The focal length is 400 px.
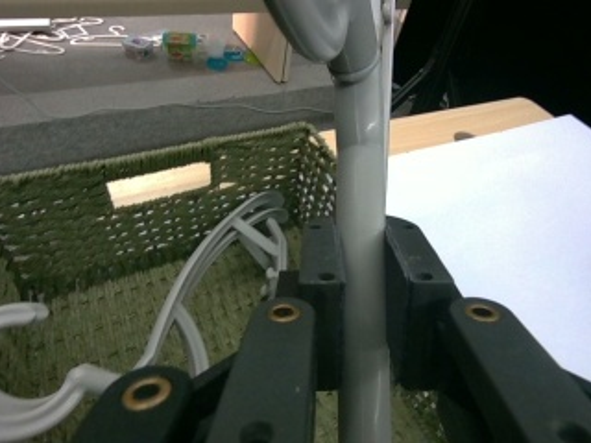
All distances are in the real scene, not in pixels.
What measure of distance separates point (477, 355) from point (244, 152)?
31.1cm

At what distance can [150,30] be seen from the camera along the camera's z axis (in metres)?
2.06

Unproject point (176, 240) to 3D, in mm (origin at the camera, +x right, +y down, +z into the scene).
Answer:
(-111, 18, 387)

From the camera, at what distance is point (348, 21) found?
0.268ft

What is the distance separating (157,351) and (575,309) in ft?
1.37

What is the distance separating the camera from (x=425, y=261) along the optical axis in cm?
8.4

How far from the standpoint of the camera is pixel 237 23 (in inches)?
82.56

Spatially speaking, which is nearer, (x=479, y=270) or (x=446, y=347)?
(x=446, y=347)

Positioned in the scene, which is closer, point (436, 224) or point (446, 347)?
point (446, 347)

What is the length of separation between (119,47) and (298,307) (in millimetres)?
2188

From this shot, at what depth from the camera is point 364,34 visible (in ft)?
0.29

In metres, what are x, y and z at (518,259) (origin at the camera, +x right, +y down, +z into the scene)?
(0.260, 0.044, 0.449)

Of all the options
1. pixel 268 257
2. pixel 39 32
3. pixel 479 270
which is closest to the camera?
pixel 268 257

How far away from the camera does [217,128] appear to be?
5.312ft

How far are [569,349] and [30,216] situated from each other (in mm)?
487

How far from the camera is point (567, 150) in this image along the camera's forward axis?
24.44 inches

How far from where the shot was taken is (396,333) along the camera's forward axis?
8.4 centimetres

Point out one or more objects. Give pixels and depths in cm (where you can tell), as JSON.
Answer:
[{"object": "held hanger", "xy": [359, 185]}, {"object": "basket", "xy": [47, 196], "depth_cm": 29.6}]
